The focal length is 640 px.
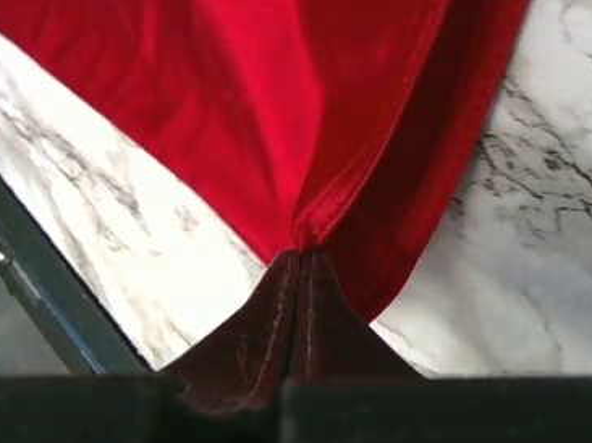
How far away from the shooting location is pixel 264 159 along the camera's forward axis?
18.7 cm

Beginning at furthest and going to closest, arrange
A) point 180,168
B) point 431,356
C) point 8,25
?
point 8,25 → point 180,168 → point 431,356

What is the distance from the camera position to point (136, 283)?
12.58 inches

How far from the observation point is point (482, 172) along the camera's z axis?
139 mm

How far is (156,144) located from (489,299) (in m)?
0.129

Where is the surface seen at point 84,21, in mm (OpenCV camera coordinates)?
(-76, -72, 228)

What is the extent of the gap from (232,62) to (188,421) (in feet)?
0.480

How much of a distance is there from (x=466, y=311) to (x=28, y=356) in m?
0.499

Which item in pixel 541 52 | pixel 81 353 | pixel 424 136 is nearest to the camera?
pixel 541 52

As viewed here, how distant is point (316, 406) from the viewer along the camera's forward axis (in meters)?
0.034

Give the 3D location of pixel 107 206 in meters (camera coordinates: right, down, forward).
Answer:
(-0.087, -0.007, 0.301)

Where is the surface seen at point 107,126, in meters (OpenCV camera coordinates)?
(-0.077, -0.039, 0.262)

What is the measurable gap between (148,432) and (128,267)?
0.290m

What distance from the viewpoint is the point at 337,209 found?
0.492ft

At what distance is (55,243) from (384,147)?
29.3cm

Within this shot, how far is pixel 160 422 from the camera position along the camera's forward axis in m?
0.039

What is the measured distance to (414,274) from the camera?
0.170 metres

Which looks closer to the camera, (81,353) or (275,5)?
(275,5)

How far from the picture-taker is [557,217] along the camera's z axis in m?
0.131

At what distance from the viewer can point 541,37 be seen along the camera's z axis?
4.52 inches

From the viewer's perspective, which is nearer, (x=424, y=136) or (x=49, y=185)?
(x=424, y=136)

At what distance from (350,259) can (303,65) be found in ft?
0.163
